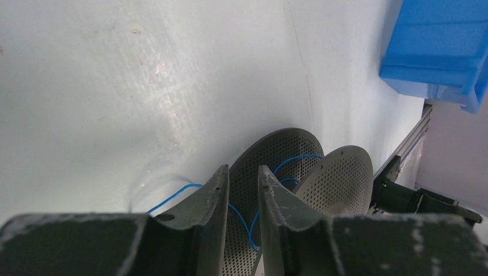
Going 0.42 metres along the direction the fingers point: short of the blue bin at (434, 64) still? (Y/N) N.
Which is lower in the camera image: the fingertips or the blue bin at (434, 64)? The fingertips are lower in the camera image.
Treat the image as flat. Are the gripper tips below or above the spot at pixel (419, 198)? In the image, the gripper tips are above the spot at pixel (419, 198).
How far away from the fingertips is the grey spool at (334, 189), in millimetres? The gap is 109 millimetres.
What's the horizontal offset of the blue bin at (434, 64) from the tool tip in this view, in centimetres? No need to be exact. About 24 centimetres to the right.
